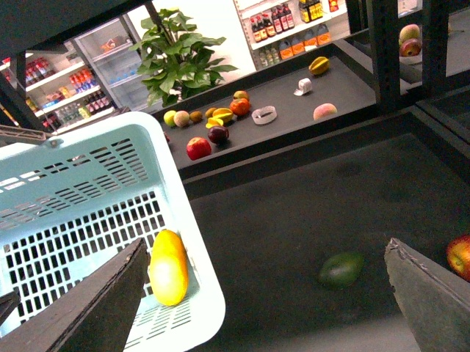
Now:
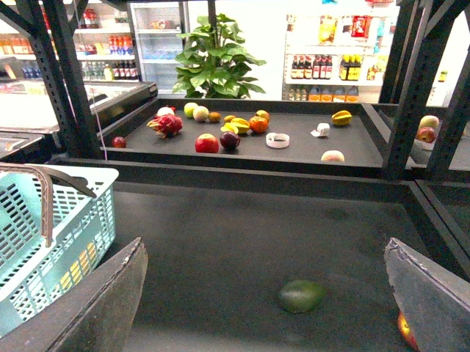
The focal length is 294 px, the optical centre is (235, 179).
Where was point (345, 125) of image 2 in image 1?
[325, 71]
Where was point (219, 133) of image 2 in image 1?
[205, 131]
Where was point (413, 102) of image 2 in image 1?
[382, 25]
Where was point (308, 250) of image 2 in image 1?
[334, 218]
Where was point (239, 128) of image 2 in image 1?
[223, 118]
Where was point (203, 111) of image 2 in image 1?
[182, 115]
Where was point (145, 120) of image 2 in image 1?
hidden
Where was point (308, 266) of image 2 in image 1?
[339, 235]
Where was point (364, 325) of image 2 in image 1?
hidden
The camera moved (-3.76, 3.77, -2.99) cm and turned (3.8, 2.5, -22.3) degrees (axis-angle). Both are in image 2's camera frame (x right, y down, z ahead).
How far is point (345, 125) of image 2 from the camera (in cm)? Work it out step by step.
In image 1: (325, 71)
Lens distortion: small
Without the rotation = (325, 71) rotated by (-3.8, -2.5, 22.3) degrees = (339, 132)
Parallax in y = 132 - 125 = 7 px, too small to triangulate
Estimated depth ≈ 141.2 cm
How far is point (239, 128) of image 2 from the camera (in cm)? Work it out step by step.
In image 1: (223, 118)
Lens distortion: small
Without the rotation = (223, 118) rotated by (-3.8, -2.5, 22.3) degrees = (231, 135)
Parallax in x = 231 - 239 = -8 px, too small to triangulate
Estimated depth ≈ 133.9 cm
